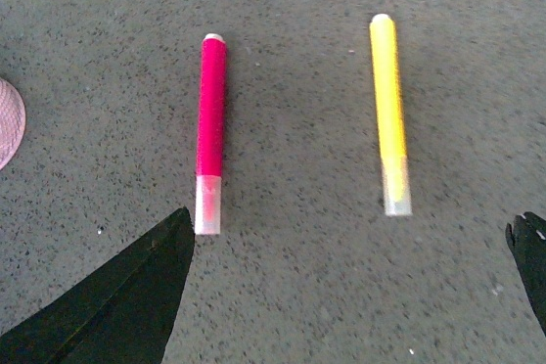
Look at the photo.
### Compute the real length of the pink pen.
Probably 129 mm.

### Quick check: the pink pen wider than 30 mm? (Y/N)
N.

